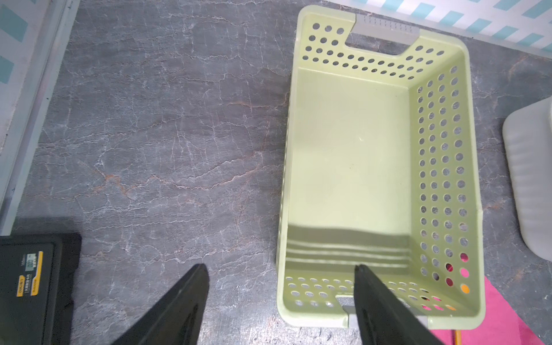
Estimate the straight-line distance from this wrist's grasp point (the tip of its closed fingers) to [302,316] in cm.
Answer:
10.0

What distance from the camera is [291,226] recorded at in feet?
0.83

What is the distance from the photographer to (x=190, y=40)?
27.3 cm

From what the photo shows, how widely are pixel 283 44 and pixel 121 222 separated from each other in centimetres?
31.2

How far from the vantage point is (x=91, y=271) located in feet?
0.72

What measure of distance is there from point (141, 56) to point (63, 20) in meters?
0.11

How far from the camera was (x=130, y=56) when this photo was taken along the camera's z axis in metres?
0.26

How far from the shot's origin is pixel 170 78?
0.859 feet

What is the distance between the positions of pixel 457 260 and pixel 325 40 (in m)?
0.29

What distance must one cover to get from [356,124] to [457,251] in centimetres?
18.6

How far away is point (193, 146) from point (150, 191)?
0.07 meters

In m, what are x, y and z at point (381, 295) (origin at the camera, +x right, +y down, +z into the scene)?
(0.038, 0.045, 0.072)

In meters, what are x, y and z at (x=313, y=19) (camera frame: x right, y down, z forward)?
(0.037, -0.154, 0.215)

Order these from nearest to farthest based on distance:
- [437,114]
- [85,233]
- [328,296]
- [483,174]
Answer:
[328,296] → [85,233] → [437,114] → [483,174]

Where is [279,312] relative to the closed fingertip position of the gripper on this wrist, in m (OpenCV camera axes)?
(0.000, 0.064, 0.069)

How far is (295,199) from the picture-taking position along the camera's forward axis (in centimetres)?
25.8

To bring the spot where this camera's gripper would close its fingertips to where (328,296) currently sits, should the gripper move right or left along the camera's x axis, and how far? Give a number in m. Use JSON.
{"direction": "right", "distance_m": 0.050}

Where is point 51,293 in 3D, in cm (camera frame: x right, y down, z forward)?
(-22.6, 11.7, 19.1)

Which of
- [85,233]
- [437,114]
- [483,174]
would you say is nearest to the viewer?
[85,233]

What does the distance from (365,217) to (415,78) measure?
20.5 cm

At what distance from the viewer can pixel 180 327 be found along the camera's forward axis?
0.07m

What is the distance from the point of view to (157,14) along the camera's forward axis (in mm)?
272

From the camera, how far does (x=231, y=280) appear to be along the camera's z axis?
0.24m

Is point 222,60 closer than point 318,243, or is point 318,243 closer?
point 318,243

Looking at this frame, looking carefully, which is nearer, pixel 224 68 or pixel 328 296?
pixel 328 296

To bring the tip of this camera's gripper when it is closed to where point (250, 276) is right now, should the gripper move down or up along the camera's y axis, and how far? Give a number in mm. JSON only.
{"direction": "down", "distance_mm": 77}
